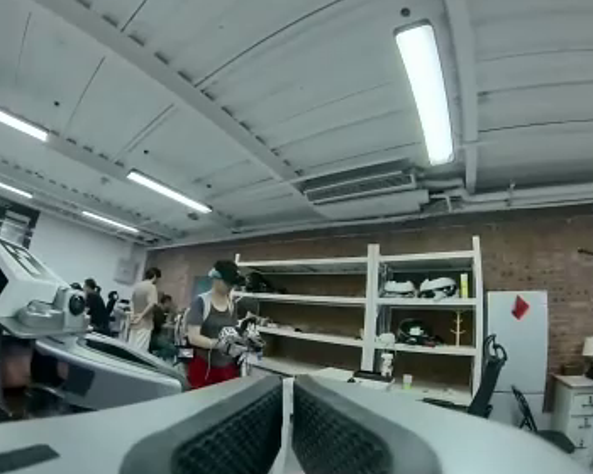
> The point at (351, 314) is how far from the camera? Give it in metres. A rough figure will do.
Around 3.2 m.
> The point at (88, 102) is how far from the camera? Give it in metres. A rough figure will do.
Around 2.1 m.
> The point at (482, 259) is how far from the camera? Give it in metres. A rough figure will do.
Around 2.6 m.
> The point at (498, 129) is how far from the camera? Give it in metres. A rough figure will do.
Around 1.9 m.
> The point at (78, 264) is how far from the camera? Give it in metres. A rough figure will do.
Around 5.0 m.
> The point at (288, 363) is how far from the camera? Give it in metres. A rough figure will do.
Around 3.2 m.
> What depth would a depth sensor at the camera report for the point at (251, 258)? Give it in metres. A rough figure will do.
The camera is 4.6 m from the point at (251, 258).
